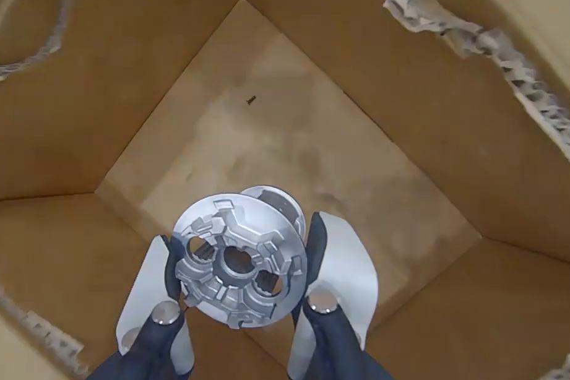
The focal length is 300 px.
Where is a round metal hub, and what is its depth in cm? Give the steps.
Position in the image: (241, 270)
Edge pixels: (236, 194), (246, 326)
Size in pixels = √((246 - 236)² + (326 - 194)²) = 132 px
Actual size ≈ 5.3 cm
Distance from the camera = focal length × actual size / size in pixels = 300 × 5.3 / 132 = 12.0 cm
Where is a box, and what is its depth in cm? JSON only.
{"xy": [95, 66], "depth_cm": 18.2}
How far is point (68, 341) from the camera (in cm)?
15.8
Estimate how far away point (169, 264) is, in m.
0.11
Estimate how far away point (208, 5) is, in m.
0.23
